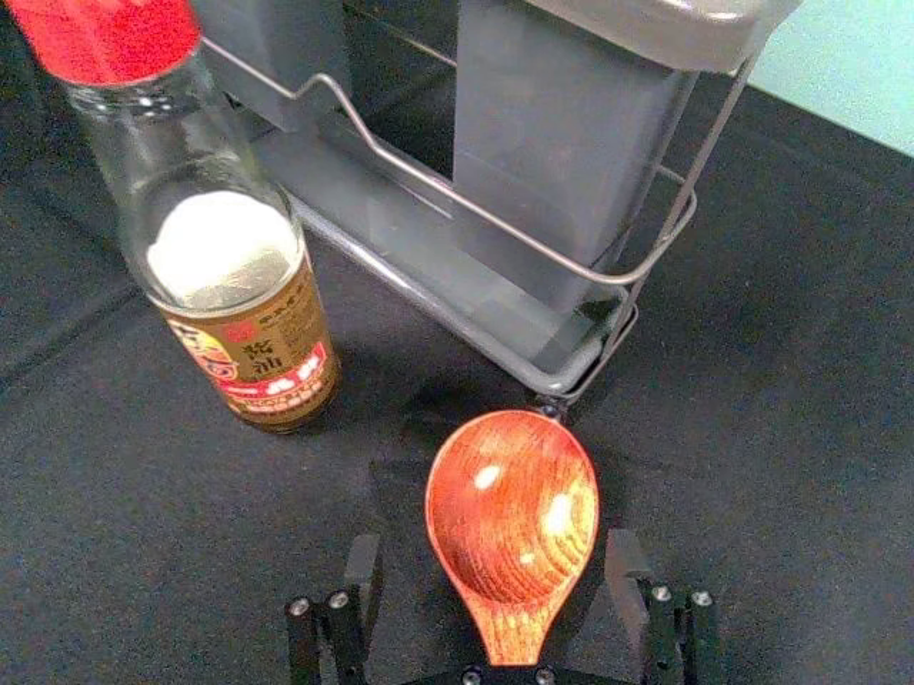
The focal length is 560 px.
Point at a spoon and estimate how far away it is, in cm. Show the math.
Pixel: (514, 517)
Opposite edges: (469, 421), (562, 604)
Apparent span = √((562 − 469)² + (604 − 421)²) = 205 px
Real span ≈ 6.7 cm
Distance = focal length × real span / apparent span = 560 × 6.7 / 205 = 18.3 cm
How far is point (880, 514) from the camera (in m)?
0.223
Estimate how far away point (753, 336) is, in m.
0.263
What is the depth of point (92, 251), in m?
0.265
